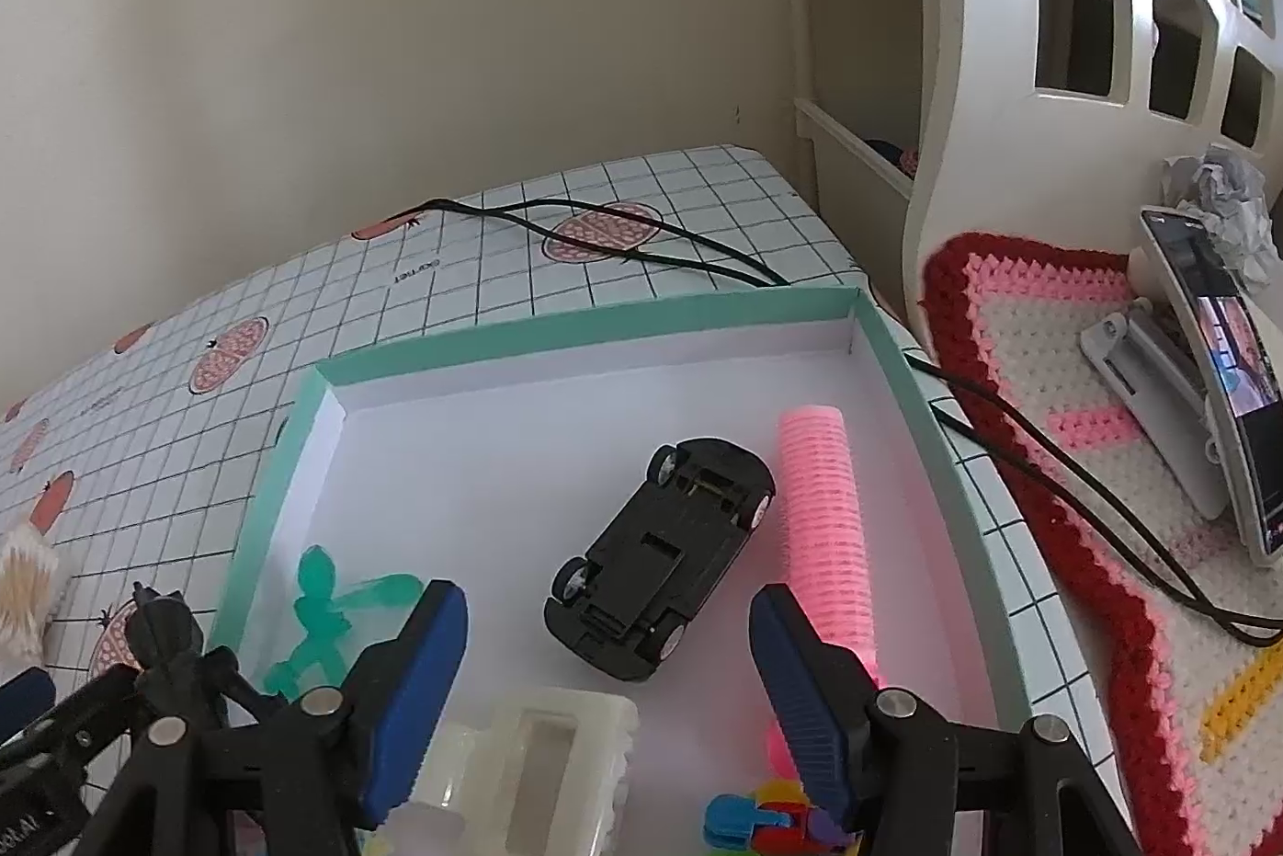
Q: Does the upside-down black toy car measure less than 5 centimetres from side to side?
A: yes
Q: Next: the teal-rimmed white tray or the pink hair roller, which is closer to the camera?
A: the pink hair roller
